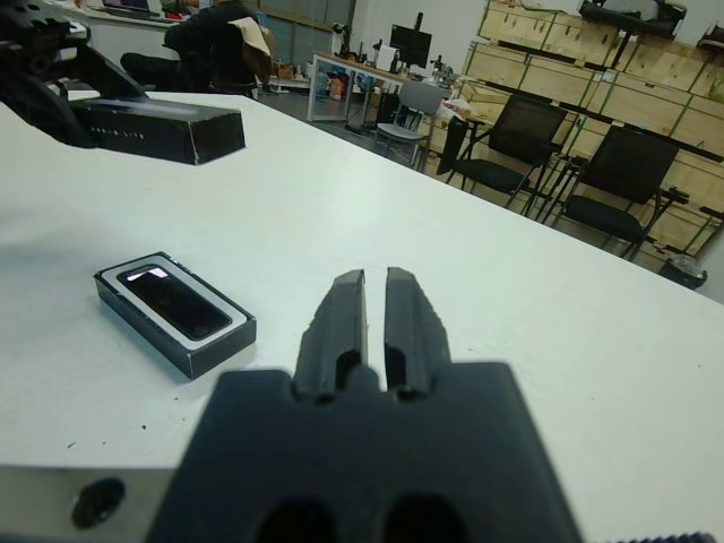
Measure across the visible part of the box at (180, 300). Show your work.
Actual span ≈ 5.1 cm
Edges: (147, 338), (200, 278)
Span in pixels = √((200 − 147)² + (338 − 278)²) = 80 px
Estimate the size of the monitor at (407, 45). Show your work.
Actual span ≈ 42.1 cm
Edges: (390, 42), (429, 50)
Span in pixels = √((429 − 390)² + (50 − 42)²) = 40 px
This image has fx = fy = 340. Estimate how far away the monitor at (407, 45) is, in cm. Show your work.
Depth = focal length × actual span / span in pixels = 340 × 42.1 / 40 = 357.9 cm
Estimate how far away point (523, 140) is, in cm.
221.1
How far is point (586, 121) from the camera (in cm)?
211.4
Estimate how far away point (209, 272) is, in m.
0.29
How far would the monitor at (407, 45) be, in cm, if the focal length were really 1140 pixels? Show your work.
Depth = focal length × actual span / span in pixels = 1140 × 42.1 / 40 = 1199.8 cm
